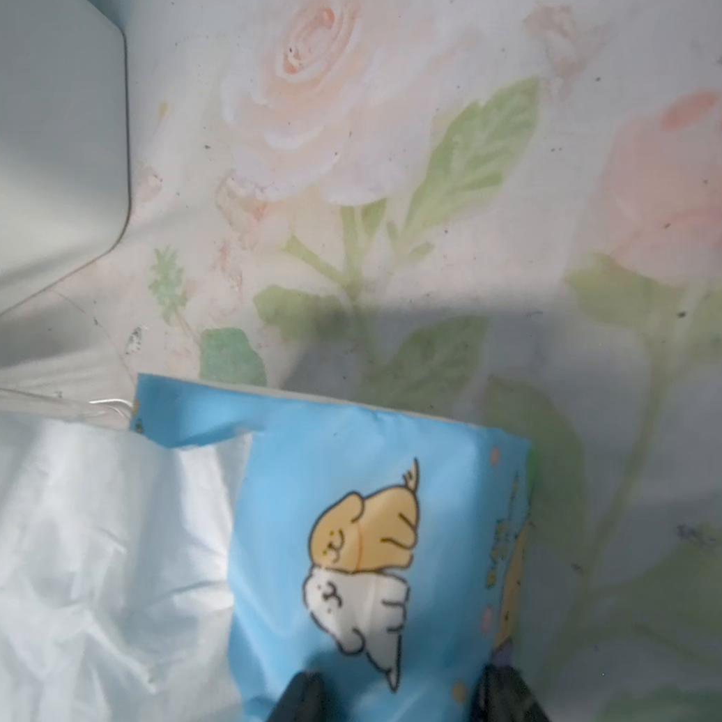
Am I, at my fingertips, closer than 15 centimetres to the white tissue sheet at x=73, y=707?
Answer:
Yep.
